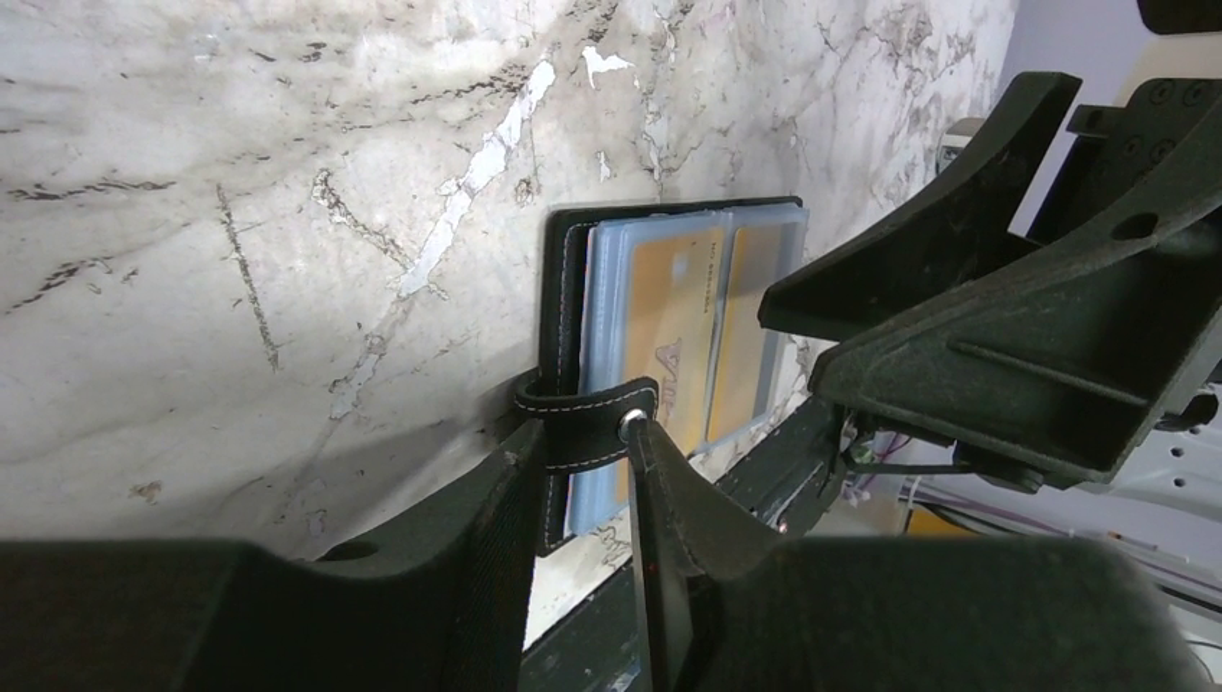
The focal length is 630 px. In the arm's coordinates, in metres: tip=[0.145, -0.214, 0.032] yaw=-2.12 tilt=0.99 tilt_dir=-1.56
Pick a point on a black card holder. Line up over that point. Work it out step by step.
Black card holder: pixel (582, 417)
Where the gripper would land: (523, 405)
Offset right in the picture: about 0.008 m
Offset up in the picture: about -0.003 m
Picture right, in the arm's axes = (cos(yaw), sin(yaw)) = (cos(-2.12), sin(-2.12)) = (-0.522, -0.853)
Picture up, in the arm's axes = (-sin(yaw), cos(yaw)) = (0.853, -0.522)
Move = offset right * picture right + offset up * picture up = 0.008 * (-0.522, -0.853) + (-0.003) * (0.853, -0.522) = (-0.007, -0.005) m
Goal = tip + move = (0.145, -0.214) + (-0.007, -0.005) = (0.138, -0.219) m
Distance to move = sqrt((-0.007)^2 + (-0.005)^2) = 0.009 m
Lined up to begin with (within 0.02 m)? 0.009 < 0.02, so yes
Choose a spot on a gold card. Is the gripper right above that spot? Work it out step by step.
Gold card: pixel (744, 375)
Where the gripper would land: (523, 405)
Offset right in the picture: about 0.121 m
Offset up in the picture: about -0.036 m (as if seen from straight overhead; perspective puts the point's pixel above the landing spot)
Picture right, in the arm's axes = (cos(yaw), sin(yaw)) = (cos(-2.12), sin(-2.12)) = (-0.522, -0.853)
Picture up, in the arm's axes = (-sin(yaw), cos(yaw)) = (0.853, -0.522)
Move = offset right * picture right + offset up * picture up = 0.121 * (-0.522, -0.853) + (-0.036) * (0.853, -0.522) = (-0.094, -0.084) m
Goal = tip + move = (0.145, -0.214) + (-0.094, -0.084) = (0.051, -0.298) m
Distance to move = sqrt((-0.094)^2 + (-0.084)^2) = 0.126 m
Lined up (within 0.02 m)? 0.126 >= 0.02, so no
